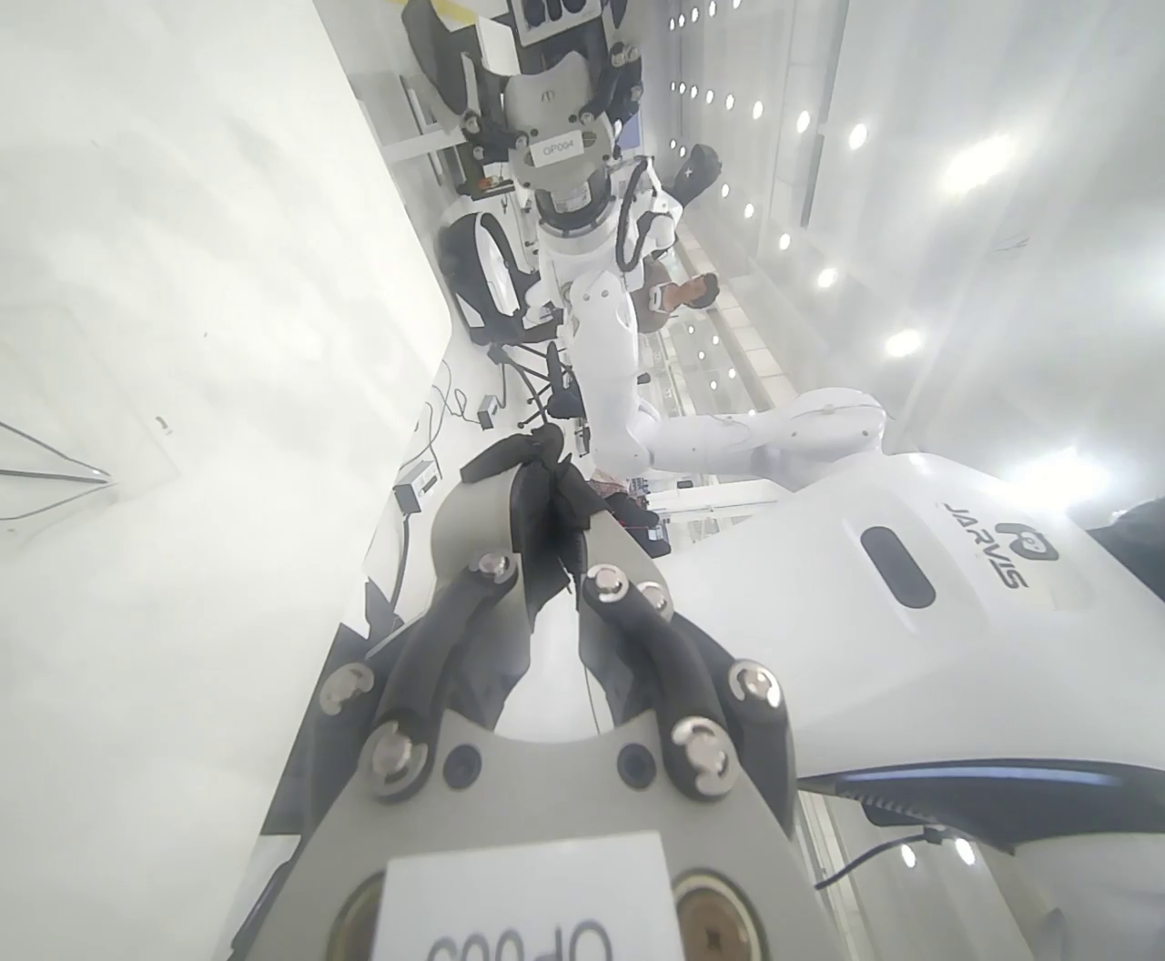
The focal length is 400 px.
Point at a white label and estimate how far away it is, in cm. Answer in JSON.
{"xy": [592, 899], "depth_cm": 4.7}
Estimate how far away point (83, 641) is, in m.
0.210
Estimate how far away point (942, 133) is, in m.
3.566
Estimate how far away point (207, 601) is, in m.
0.272
